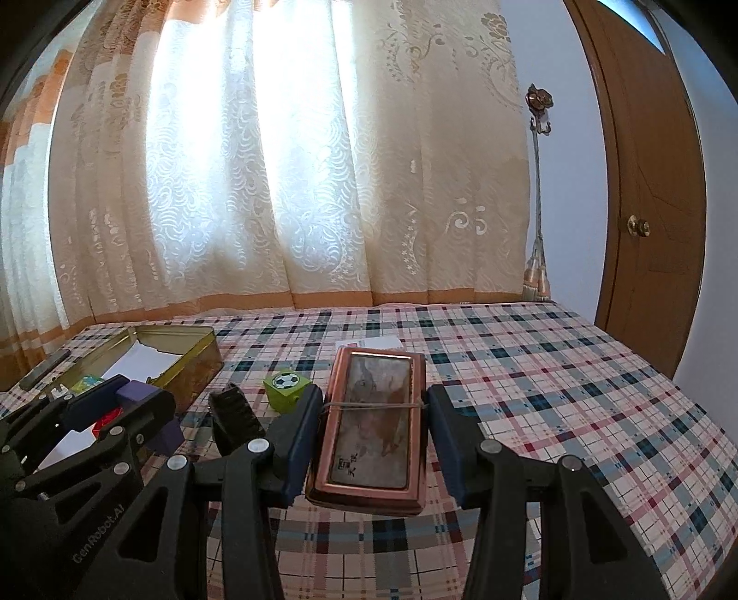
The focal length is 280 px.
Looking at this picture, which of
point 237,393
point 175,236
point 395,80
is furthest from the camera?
point 175,236

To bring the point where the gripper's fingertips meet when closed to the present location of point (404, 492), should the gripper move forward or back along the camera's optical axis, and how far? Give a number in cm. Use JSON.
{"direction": "back", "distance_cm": 4.5}

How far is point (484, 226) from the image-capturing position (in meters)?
0.47

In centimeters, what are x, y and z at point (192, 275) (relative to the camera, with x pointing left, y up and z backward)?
(36.9, 8.8, -49.4)

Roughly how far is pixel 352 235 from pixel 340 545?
43.7 cm

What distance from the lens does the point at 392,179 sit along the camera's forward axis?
434mm

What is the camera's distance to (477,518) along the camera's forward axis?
14.4 centimetres

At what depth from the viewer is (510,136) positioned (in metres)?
0.39

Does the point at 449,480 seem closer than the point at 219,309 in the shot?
Yes

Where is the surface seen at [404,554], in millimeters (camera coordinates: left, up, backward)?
(-20, -142, -126)

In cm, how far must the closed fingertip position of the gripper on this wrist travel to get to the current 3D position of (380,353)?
2.0

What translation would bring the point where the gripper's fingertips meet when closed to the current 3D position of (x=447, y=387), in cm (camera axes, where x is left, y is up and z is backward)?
(-8.0, -3.8, -16.1)

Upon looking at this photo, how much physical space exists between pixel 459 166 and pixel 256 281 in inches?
16.49

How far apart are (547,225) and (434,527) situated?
623mm

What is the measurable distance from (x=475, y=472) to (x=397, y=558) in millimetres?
115

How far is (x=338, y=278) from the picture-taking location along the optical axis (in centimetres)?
50.2

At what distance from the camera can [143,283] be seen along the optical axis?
47.1cm

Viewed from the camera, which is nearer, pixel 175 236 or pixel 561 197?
pixel 175 236

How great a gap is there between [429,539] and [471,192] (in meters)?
0.48

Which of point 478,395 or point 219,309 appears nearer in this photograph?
point 478,395

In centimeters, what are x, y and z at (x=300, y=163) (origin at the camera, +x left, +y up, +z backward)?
(11.9, 25.6, -41.0)

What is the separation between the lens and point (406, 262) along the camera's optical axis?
1.632 ft

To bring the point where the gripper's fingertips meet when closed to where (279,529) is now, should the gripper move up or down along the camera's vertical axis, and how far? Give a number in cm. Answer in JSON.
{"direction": "down", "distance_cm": 10.3}

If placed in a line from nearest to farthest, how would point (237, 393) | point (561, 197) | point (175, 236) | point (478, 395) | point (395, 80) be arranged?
point (237, 393) → point (478, 395) → point (395, 80) → point (175, 236) → point (561, 197)

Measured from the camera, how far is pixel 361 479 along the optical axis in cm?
8.7

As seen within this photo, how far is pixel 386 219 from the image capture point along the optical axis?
46.6 centimetres

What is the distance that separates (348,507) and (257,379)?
0.26 m
